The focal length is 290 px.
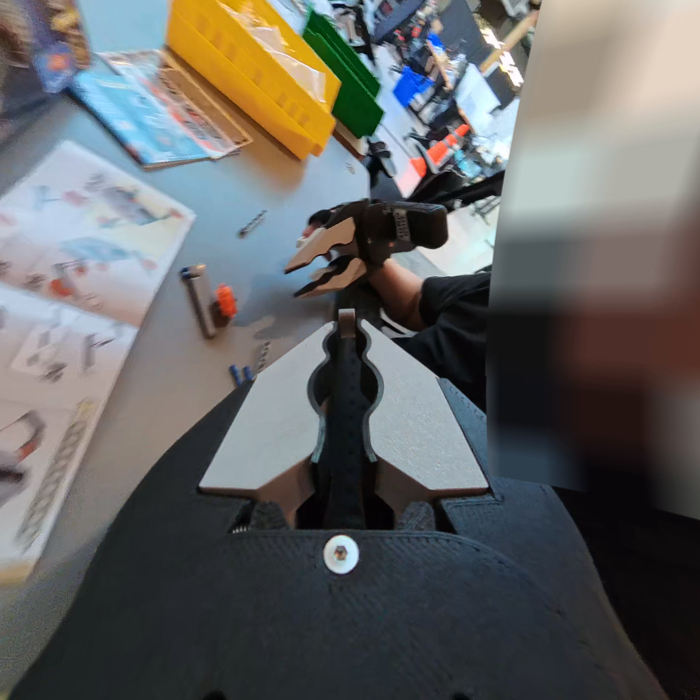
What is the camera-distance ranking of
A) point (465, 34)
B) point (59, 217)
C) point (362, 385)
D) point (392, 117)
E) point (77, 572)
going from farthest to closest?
point (465, 34), point (392, 117), point (59, 217), point (77, 572), point (362, 385)

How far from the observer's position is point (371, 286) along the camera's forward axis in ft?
1.84

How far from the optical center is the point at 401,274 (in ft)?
1.80

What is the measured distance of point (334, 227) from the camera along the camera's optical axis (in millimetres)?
325

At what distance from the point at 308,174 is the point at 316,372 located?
25.02 inches

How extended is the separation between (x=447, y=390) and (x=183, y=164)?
47.6cm

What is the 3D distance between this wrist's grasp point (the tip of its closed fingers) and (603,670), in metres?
0.13

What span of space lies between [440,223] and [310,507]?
0.34 meters

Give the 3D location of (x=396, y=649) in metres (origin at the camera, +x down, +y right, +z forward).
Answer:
(0.041, 0.006, 0.041)

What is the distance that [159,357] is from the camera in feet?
0.92

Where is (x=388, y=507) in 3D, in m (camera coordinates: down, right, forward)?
(0.191, 0.047, 0.355)

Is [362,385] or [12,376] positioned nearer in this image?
[362,385]

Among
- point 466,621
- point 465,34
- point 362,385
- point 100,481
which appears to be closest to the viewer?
point 466,621

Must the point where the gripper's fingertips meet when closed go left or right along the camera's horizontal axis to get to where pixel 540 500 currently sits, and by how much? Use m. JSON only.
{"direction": "right", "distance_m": 0.041}

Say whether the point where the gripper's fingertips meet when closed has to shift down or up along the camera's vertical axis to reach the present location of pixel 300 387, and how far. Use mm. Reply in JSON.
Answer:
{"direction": "down", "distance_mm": 26}

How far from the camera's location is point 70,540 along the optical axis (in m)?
0.20

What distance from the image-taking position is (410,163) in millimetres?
3972

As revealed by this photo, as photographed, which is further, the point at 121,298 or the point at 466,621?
the point at 121,298

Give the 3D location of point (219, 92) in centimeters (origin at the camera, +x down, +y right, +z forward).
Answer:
(-45.0, -22.8, 51.4)

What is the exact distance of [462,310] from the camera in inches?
17.77

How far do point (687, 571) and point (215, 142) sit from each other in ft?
2.30

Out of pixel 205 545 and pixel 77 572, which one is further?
pixel 77 572

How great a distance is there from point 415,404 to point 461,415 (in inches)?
0.50

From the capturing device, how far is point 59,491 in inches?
7.86

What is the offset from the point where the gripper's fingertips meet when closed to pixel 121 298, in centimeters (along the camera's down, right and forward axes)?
(-3.3, -20.8, 11.5)

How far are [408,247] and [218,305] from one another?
1.295 feet

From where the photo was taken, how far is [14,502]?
0.18m
